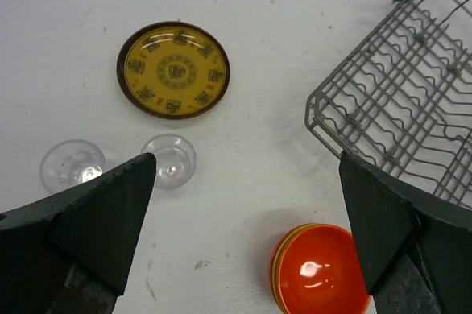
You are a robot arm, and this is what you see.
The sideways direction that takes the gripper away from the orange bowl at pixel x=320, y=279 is left.
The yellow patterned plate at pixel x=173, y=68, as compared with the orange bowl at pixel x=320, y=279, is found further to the left in the image.
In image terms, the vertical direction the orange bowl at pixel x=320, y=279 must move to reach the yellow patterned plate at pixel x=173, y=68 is up.
